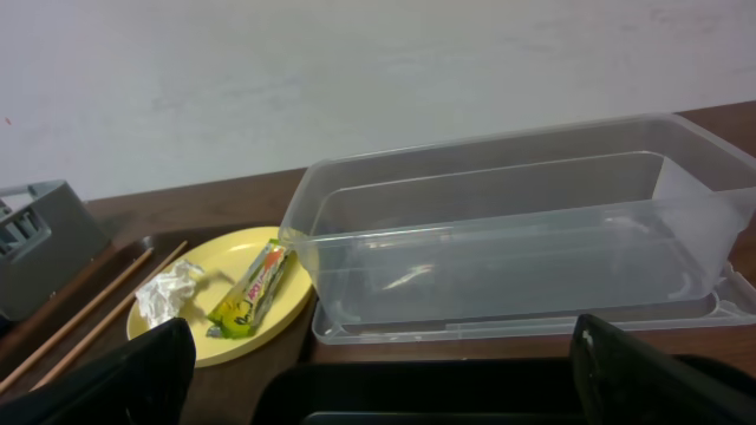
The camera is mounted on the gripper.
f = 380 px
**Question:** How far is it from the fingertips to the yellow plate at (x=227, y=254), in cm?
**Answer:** 38.7 cm

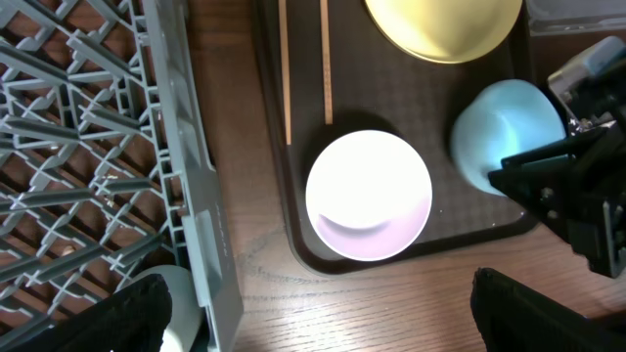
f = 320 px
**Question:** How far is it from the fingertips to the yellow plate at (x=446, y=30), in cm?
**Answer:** 35.2 cm

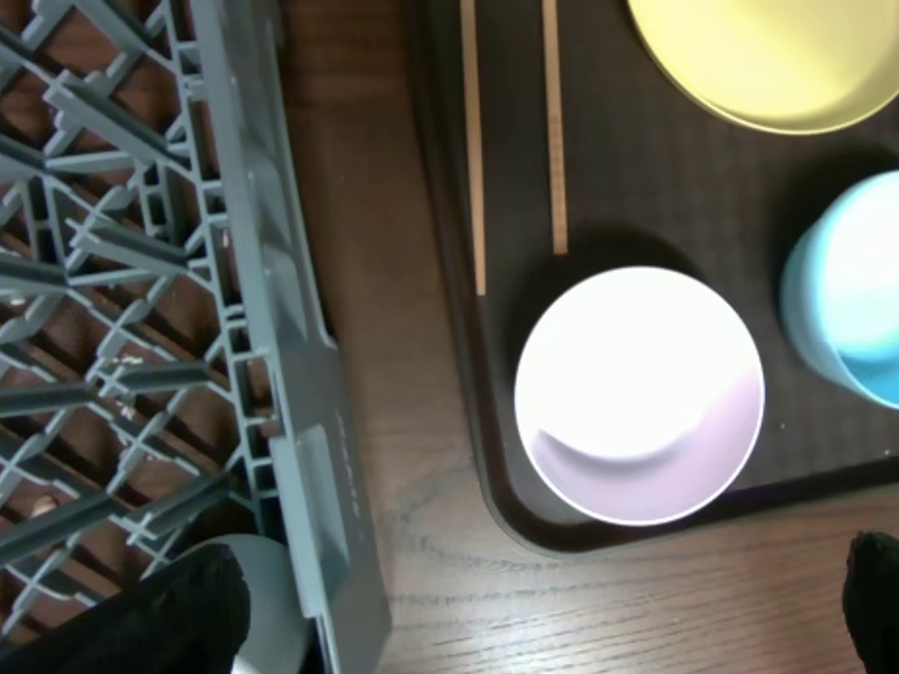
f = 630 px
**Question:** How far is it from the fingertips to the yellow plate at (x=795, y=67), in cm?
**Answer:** 35.3 cm

